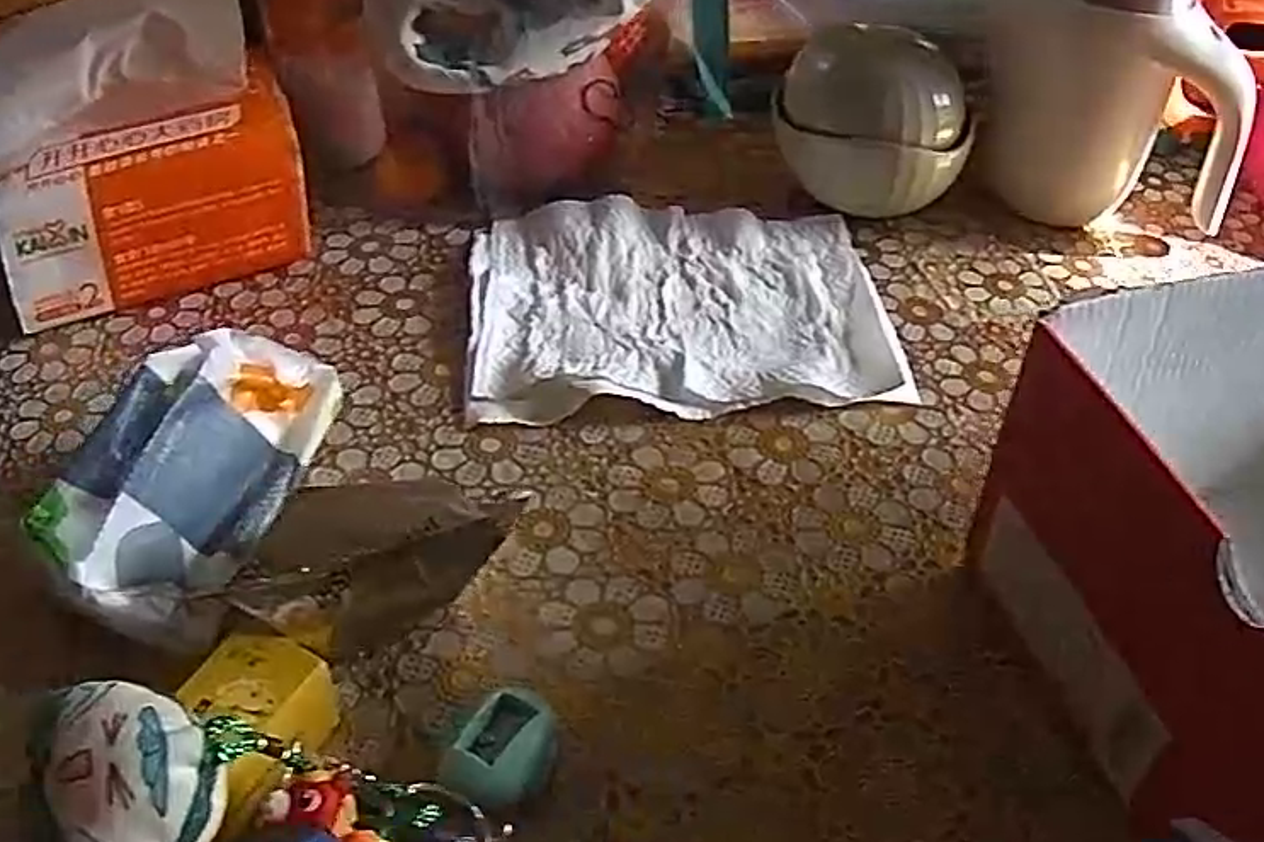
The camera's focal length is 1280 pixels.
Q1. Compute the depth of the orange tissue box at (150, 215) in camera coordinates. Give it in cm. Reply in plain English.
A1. The z-distance from the camera to the orange tissue box at (150, 215) is 45.7 cm.

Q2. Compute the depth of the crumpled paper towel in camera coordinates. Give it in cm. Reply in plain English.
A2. The z-distance from the camera to the crumpled paper towel is 51.5 cm.

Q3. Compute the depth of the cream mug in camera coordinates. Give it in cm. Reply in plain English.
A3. The z-distance from the camera to the cream mug is 53.7 cm.

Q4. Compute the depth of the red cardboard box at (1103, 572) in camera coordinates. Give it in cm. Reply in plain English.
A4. The z-distance from the camera to the red cardboard box at (1103, 572) is 35.8 cm.

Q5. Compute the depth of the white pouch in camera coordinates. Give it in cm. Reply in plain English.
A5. The z-distance from the camera to the white pouch is 26.5 cm.

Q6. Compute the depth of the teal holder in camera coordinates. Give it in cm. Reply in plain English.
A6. The z-distance from the camera to the teal holder is 35.5 cm.

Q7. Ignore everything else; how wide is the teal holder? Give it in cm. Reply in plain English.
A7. Width-wise, the teal holder comes in at 3.0 cm.

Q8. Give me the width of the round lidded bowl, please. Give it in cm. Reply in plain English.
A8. The round lidded bowl is roughly 8.8 cm across.

